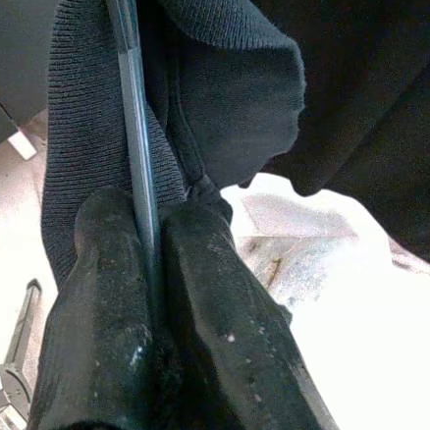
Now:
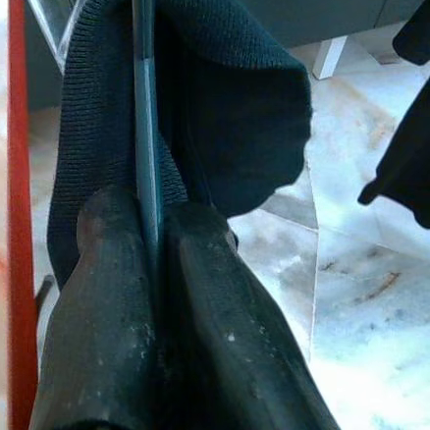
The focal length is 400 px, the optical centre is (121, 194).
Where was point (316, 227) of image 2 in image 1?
hidden
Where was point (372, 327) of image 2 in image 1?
hidden
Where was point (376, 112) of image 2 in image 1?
hidden
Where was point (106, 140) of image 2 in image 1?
moved
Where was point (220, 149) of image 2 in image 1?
moved
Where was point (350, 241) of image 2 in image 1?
hidden
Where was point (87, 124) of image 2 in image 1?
moved
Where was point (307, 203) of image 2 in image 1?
hidden
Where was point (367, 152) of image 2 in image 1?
hidden
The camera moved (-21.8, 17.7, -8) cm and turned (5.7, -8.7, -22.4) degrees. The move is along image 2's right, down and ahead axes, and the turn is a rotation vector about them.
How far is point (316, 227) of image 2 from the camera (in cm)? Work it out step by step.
Match in image 1: hidden, so can't triangulate
Depth ≈ 87.0 cm
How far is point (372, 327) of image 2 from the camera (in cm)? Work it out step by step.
Match in image 1: hidden, so can't triangulate
Depth ≈ 75.1 cm
